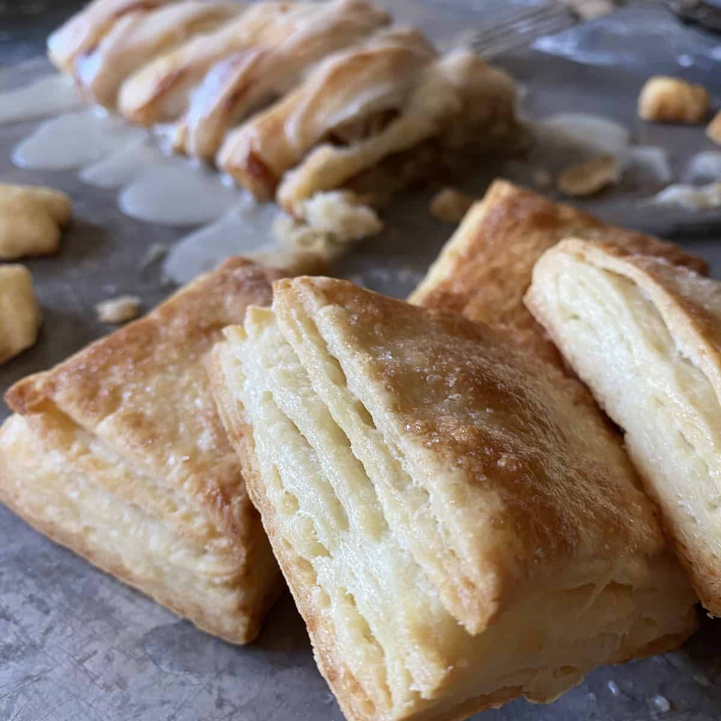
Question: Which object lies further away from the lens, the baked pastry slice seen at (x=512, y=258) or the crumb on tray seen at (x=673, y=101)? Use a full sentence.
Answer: When the baked pastry slice seen at (x=512, y=258) and the crumb on tray seen at (x=673, y=101) are compared by camera distance, the farther is the crumb on tray.

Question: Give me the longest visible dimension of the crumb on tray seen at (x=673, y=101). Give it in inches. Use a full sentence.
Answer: In real life, the crumb on tray seen at (x=673, y=101) is about 0.9 in long.

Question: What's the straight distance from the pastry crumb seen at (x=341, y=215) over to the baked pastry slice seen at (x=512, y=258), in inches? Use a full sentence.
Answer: A straight line from the pastry crumb seen at (x=341, y=215) to the baked pastry slice seen at (x=512, y=258) would be 2.8 in long.

